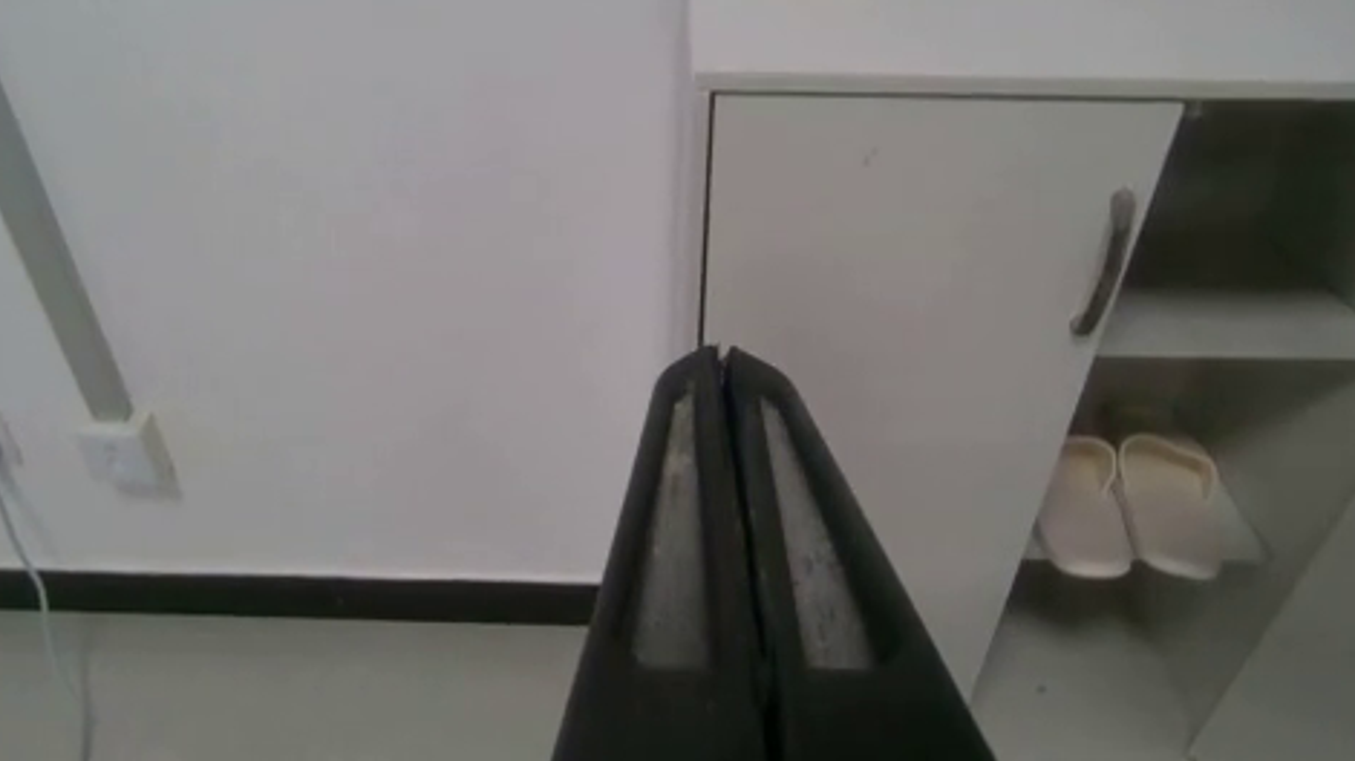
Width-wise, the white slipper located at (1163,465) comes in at 81 millimetres.
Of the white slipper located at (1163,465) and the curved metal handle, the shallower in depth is the curved metal handle.
